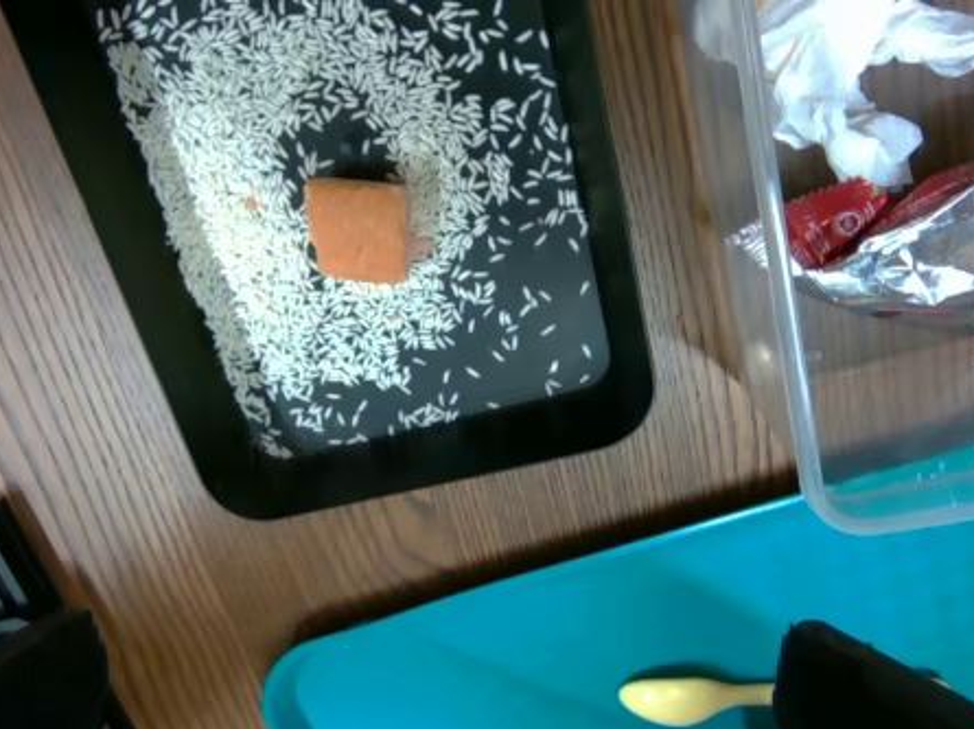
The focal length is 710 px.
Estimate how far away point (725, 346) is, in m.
0.305
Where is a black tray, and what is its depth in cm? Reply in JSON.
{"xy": [261, 484], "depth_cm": 31.6}
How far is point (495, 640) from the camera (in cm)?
36.1
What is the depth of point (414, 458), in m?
0.312
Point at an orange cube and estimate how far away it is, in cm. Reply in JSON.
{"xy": [355, 209], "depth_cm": 26.4}
